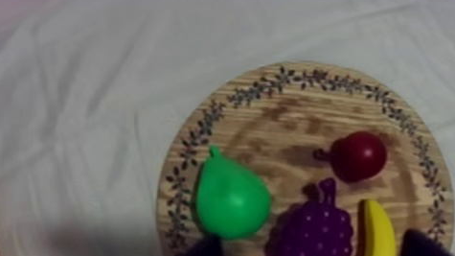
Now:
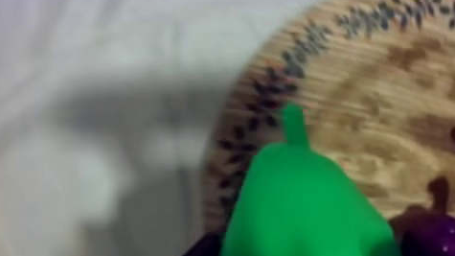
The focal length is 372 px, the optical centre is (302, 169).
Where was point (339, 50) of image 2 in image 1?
[231, 115]
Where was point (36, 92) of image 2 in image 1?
[47, 160]
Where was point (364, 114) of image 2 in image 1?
[252, 152]
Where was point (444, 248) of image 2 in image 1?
[308, 218]
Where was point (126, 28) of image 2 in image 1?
[104, 116]
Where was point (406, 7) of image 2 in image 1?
[271, 82]
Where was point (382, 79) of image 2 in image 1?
[260, 129]
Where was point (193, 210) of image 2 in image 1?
[155, 224]
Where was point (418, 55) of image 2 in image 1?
[282, 110]
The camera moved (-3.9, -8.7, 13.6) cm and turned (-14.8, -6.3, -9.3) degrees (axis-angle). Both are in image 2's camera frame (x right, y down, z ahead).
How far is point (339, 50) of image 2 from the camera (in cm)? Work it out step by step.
Same point in image 1: (231, 115)
Lens distortion: too large to triangulate
Depth by eye ~ 22.7 cm
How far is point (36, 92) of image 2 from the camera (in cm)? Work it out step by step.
Same point in image 1: (47, 160)
Lens distortion: too large to triangulate
Depth by eye ~ 21.4 cm
